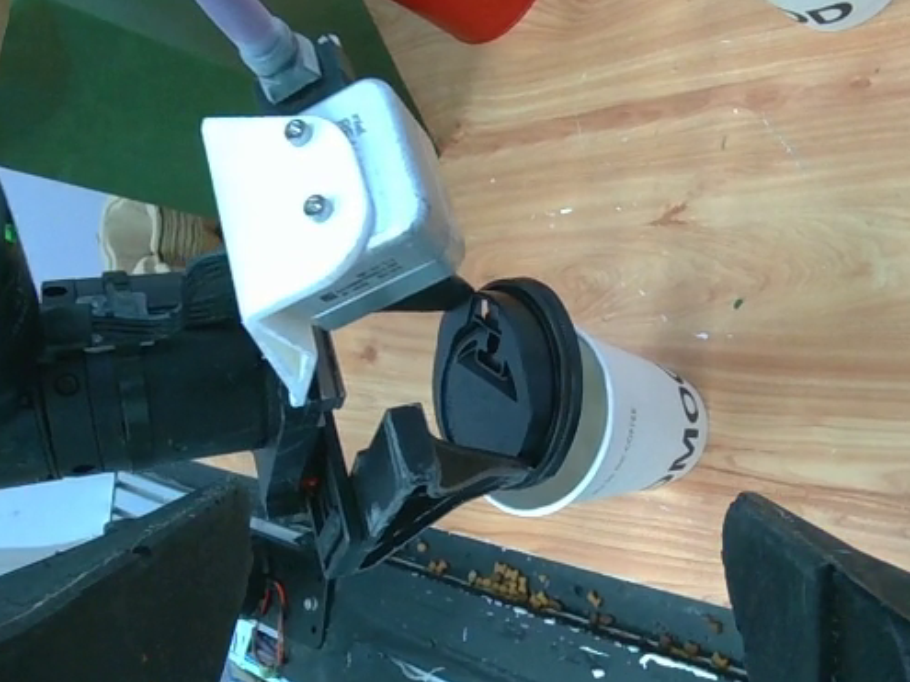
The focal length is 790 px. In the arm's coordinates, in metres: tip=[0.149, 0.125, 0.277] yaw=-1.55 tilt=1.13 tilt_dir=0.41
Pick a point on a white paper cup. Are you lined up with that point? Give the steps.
White paper cup: at (627, 427)
Spot straight below the gripper: (886, 495)
Offset right in the image ≈ -0.077 m
Offset up in the image ≈ 0.030 m
Image right, in the arm's axes = (cos(yaw), sin(yaw)) = (cos(-1.55), sin(-1.55)) = (0.021, -1.000)
Image up, in the arm's axes = (-sin(yaw), cos(yaw)) = (1.000, 0.021)
Move = offset right · image right + offset up · image up = -0.077 · (0.021, -1.000) + 0.030 · (1.000, 0.021) = (0.028, 0.078) m
Target = tip + move = (0.149, 0.125) + (0.028, 0.078) = (0.177, 0.203) m
Distance to move = √(0.028² + 0.078²) = 0.083 m
Lined up (within 0.02 m)? 0.083 ≥ 0.02, so no
